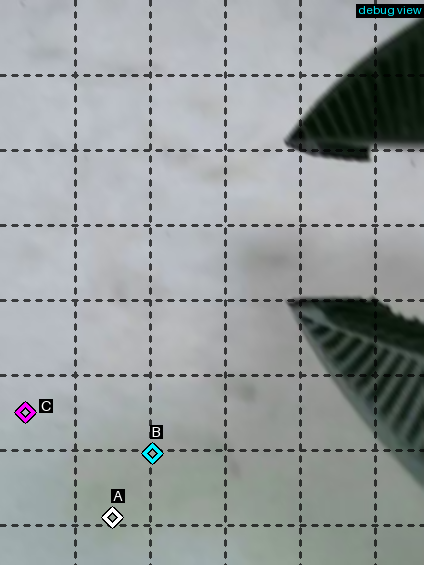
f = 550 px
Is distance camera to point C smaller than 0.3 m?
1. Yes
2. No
1

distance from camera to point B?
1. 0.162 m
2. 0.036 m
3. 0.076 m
1

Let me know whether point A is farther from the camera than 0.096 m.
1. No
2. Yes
2

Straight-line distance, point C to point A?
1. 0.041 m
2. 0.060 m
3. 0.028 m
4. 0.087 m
1

